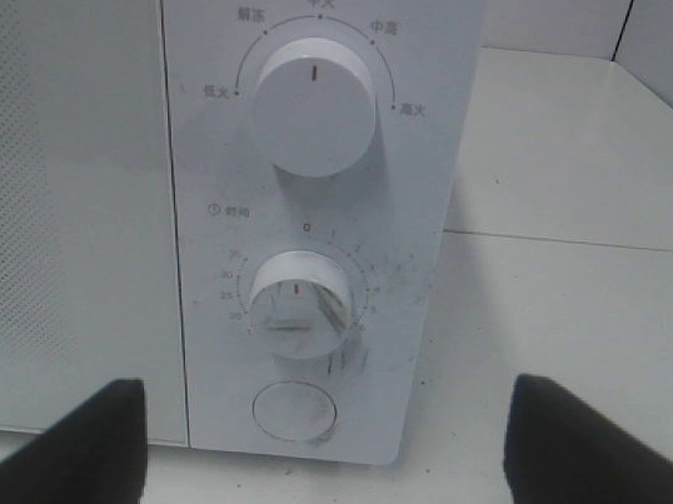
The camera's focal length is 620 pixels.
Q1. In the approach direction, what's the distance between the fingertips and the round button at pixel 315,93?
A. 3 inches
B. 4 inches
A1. A.

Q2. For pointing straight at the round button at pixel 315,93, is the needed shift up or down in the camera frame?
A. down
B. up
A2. B.

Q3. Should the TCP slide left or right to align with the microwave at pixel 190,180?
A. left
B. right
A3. A.

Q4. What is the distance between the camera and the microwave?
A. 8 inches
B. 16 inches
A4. A.

